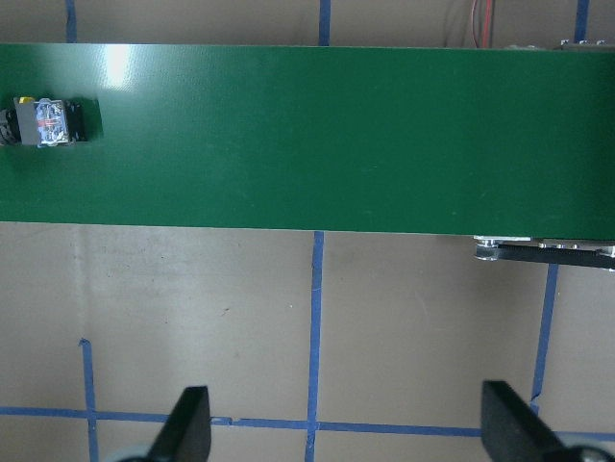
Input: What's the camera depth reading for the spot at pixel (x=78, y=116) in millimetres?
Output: 367 mm
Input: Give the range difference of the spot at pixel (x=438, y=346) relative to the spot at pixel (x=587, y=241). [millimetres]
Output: 95 mm
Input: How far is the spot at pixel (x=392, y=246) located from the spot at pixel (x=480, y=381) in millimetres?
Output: 176 mm
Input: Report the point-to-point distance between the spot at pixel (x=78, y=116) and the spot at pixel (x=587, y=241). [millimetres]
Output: 436 mm
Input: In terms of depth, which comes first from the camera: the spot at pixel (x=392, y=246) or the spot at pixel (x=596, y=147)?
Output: The spot at pixel (x=596, y=147)
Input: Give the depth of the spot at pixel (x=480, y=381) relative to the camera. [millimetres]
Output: 475 mm
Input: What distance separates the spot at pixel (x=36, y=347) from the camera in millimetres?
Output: 483 mm
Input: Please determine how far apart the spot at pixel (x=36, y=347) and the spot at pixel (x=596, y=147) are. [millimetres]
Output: 576 mm
